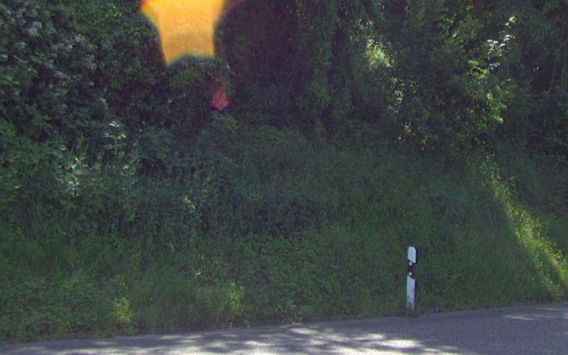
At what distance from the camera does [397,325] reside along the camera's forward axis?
10.6 metres

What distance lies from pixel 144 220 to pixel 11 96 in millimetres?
3096

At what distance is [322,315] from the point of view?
37.0 ft

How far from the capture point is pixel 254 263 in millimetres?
11975

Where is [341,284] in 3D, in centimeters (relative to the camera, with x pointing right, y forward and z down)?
(95, 1212, 176)

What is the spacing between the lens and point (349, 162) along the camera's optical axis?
14.8 metres

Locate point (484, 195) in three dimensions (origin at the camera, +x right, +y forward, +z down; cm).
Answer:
(443, 1620, 39)

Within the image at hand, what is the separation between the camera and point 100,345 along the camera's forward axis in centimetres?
874

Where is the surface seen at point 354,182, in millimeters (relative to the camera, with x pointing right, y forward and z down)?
(1398, 14631, 122)

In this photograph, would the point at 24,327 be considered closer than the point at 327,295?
Yes

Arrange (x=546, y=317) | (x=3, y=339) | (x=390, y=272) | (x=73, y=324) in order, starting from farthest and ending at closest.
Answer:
(x=390, y=272), (x=546, y=317), (x=73, y=324), (x=3, y=339)

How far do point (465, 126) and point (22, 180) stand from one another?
394 inches

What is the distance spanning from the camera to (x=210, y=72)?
1431 cm

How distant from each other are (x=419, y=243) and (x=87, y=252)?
642cm

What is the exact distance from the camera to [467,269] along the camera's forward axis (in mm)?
13924

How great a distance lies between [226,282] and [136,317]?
6.01ft

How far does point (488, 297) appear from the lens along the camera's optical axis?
13.4 metres

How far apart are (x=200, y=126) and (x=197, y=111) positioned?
0.50 m

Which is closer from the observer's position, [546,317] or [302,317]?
[302,317]

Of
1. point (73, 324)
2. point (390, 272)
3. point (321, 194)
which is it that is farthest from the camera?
point (321, 194)

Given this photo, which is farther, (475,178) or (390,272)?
(475,178)

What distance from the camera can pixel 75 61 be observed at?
12.7 meters

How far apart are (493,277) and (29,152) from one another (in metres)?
8.98
